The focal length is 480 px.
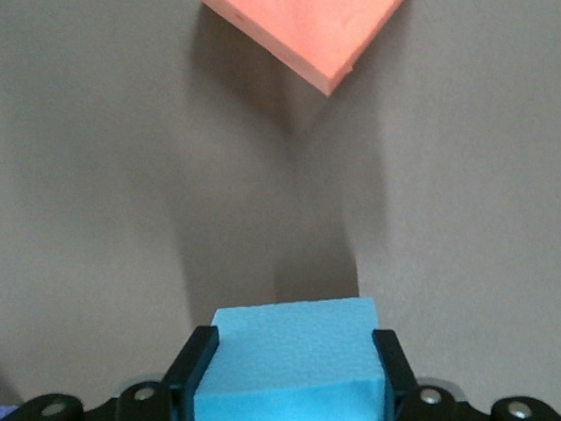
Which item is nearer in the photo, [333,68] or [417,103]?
[333,68]

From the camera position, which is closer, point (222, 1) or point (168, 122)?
point (222, 1)

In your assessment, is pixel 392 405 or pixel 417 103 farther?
pixel 417 103

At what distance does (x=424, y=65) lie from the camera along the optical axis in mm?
184

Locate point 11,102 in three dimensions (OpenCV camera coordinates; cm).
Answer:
(-10.6, -4.3, 19.6)

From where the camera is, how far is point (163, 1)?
7.30 inches

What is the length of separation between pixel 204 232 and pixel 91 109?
2.59 inches

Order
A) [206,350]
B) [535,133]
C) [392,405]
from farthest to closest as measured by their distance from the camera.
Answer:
1. [535,133]
2. [206,350]
3. [392,405]

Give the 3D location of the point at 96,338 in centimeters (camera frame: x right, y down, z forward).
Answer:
(-7.7, 5.4, 21.1)

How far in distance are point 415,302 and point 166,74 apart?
13.9 centimetres

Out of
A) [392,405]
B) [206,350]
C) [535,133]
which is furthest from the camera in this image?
[535,133]

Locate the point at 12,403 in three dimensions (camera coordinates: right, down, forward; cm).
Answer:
(-11.4, 8.3, 21.8)

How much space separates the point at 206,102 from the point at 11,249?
101mm

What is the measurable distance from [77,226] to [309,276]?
0.10m

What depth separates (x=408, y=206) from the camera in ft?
0.64

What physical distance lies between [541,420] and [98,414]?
10.3 centimetres

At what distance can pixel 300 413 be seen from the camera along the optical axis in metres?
0.14

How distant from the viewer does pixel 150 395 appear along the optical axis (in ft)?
0.39

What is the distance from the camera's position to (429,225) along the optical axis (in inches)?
7.66

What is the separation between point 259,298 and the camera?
204 millimetres

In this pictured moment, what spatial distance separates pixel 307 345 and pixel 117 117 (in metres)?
0.12

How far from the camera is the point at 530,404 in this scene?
10.4cm

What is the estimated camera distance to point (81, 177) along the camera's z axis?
19.9cm
